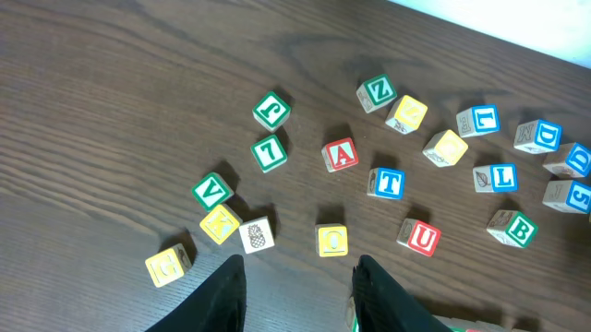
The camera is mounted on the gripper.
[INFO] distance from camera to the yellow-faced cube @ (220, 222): 30.5 cm.
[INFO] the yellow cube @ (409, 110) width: 3.5 cm.
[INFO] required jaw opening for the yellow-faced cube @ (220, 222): 3.3 cm.
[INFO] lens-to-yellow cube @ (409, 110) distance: 33.1 cm.
